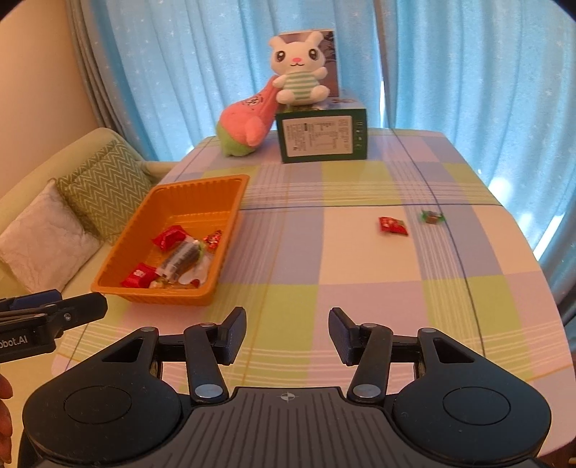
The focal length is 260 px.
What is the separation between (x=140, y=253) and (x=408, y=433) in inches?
19.42

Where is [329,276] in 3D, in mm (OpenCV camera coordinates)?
(60, 39, 378)

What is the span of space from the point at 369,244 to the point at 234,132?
0.451 m

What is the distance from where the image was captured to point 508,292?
0.982 feet

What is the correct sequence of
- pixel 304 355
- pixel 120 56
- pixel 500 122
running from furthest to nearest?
1. pixel 120 56
2. pixel 500 122
3. pixel 304 355

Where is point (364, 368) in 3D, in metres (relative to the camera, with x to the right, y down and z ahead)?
(0.021, 0.033, 0.067)

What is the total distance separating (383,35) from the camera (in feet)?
1.817

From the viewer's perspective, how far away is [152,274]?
40.4 cm

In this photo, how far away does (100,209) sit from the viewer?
1.005m

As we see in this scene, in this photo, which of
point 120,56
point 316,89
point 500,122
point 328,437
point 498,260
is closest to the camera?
point 328,437

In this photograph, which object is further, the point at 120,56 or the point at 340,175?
the point at 120,56

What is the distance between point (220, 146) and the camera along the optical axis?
0.779m

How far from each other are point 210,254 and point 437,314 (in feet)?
1.099

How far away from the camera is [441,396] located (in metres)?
0.049

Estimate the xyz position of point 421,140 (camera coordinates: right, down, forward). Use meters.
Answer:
(0.387, -0.314, 0.663)

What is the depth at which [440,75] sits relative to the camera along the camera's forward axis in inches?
23.92

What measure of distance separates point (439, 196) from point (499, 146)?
0.515m

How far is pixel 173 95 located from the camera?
1.054m

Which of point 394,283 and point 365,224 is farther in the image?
point 365,224

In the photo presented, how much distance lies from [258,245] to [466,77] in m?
0.811

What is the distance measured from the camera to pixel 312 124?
55.4 cm

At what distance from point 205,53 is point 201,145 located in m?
0.417

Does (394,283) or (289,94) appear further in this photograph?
(289,94)
